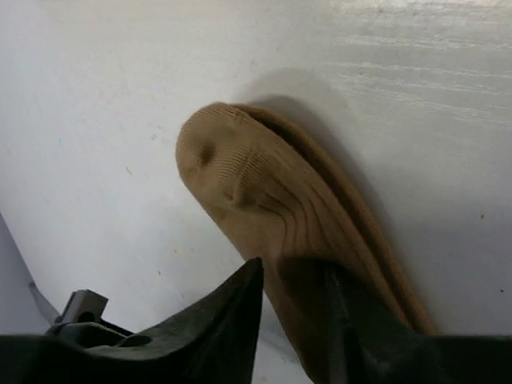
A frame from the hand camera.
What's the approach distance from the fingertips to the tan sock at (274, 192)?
13 mm
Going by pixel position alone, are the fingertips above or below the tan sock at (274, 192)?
below
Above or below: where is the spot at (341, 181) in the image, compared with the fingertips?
above
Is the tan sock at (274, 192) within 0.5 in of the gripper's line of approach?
no
